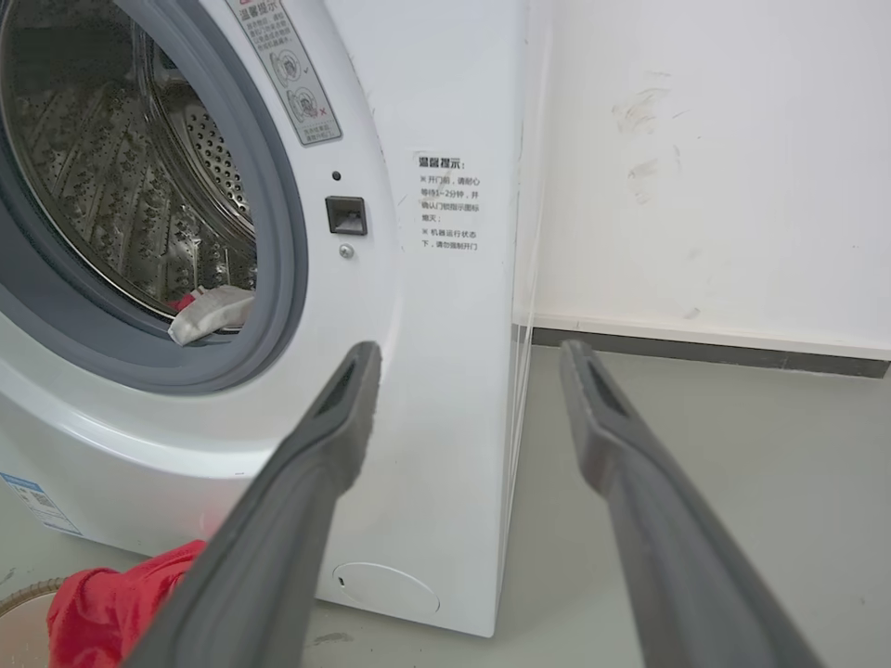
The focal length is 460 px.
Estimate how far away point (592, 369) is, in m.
0.099
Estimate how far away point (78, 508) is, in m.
0.529
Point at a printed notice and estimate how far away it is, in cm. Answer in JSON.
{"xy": [451, 184], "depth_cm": 22.3}
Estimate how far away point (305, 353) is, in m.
0.335
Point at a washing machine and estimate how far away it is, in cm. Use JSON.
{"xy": [142, 151], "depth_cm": 65.2}
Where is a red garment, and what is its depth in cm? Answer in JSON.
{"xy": [105, 606], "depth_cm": 40.4}
